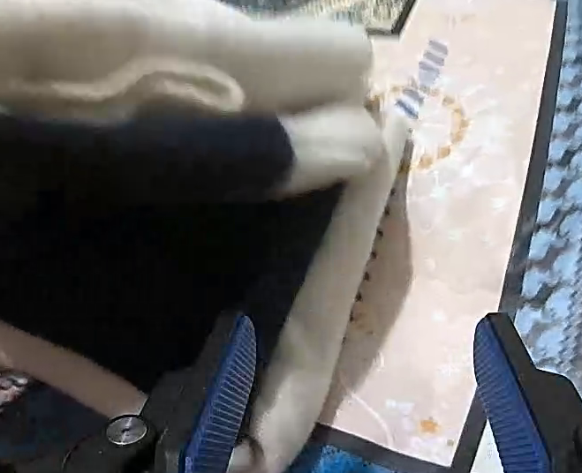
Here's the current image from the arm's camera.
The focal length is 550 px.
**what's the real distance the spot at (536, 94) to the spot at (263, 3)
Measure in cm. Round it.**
22 centimetres

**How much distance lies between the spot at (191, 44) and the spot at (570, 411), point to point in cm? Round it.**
13 centimetres

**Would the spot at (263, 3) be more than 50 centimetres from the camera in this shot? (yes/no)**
no

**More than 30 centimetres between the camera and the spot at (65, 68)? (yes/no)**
no

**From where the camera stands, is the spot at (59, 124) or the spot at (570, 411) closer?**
the spot at (570, 411)

